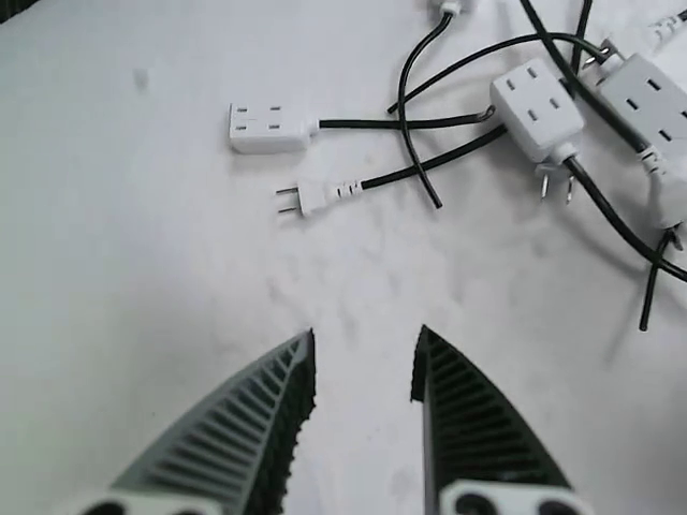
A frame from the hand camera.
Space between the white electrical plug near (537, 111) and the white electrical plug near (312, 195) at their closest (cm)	8.4
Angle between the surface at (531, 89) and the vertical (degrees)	81
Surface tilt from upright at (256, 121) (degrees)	83
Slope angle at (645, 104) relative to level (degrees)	12
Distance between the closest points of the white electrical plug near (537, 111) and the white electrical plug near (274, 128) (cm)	10.2
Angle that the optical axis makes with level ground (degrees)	71
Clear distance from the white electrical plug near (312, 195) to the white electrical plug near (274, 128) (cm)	2.0
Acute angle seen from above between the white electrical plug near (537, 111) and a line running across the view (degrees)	65
